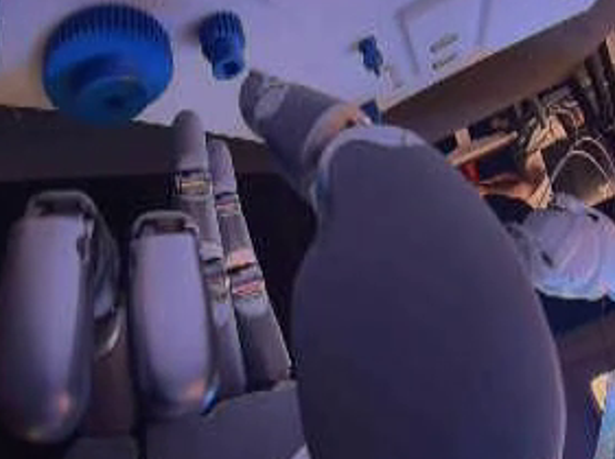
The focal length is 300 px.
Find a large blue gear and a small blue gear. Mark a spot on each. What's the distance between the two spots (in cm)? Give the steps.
Large blue gear: at (108, 60), depth ≈ 10.1 cm
Small blue gear: at (224, 36), depth ≈ 12.2 cm
Offset in the image plane ≈ 4.7 cm
Depth offset = 12.2 - 10.1 = 2.1 cm
Total distance = sqrt(offset in the image plane^2 + depth offset^2) = sqrt(4.7^2 + 2.1^2) = 5.1 cm
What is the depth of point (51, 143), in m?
0.156
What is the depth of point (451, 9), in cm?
16.2
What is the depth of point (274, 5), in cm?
13.2
